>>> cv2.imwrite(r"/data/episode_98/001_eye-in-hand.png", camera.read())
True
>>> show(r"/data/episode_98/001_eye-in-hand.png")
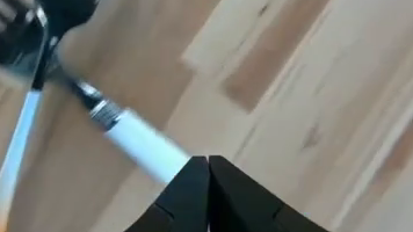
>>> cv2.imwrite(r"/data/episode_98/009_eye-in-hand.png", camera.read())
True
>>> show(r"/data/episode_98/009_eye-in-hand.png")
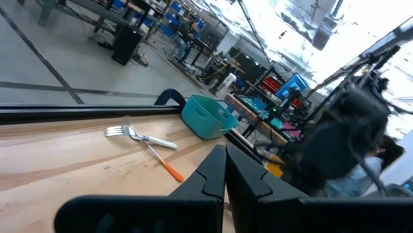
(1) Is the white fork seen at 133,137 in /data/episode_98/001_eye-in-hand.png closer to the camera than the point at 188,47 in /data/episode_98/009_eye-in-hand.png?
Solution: yes
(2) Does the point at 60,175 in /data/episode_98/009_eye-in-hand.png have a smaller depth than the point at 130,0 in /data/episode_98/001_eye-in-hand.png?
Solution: no
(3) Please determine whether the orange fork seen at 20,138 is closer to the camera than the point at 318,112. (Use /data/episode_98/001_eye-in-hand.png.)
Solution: yes
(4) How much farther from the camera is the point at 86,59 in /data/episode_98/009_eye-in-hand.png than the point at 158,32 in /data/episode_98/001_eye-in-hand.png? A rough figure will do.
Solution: 257 cm
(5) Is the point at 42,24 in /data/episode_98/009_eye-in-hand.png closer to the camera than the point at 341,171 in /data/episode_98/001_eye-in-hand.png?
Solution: no
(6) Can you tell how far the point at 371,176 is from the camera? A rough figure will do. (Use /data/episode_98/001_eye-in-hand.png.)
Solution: about 21 cm
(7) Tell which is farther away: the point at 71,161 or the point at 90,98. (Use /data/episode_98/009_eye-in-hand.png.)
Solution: the point at 90,98
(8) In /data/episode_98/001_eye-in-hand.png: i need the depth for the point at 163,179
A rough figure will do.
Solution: about 16 cm
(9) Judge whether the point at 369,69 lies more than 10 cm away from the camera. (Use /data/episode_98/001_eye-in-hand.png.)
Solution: yes
